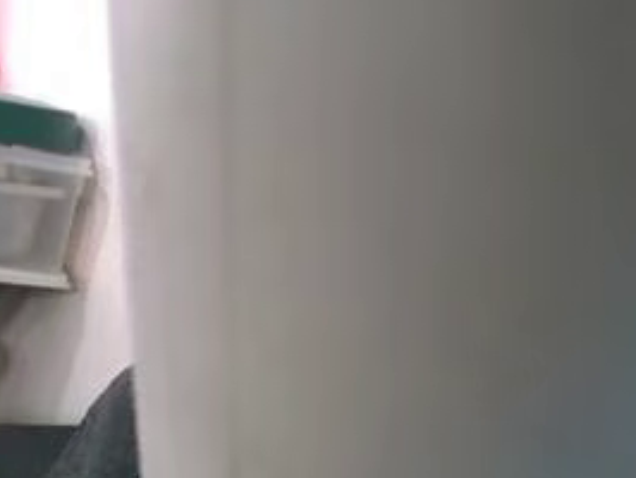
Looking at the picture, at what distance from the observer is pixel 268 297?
57 mm

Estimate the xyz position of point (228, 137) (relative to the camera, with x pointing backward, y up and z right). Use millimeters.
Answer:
(-57, 6, -5)

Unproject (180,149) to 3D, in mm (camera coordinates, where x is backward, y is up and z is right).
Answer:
(-59, 5, -8)

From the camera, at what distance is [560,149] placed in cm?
5.1

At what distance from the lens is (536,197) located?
0.170 ft

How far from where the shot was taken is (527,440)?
0.06m

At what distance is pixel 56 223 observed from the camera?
1054mm

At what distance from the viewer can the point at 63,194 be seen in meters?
1.05

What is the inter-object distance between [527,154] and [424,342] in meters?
0.01

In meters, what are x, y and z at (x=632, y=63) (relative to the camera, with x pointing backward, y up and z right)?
(-0.050, 0.009, 0.016)

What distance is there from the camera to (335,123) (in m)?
0.05

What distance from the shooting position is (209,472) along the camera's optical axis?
0.206 ft

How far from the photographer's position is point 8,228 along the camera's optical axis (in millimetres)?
1031

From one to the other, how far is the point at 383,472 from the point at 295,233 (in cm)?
1.5

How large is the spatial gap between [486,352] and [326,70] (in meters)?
0.02
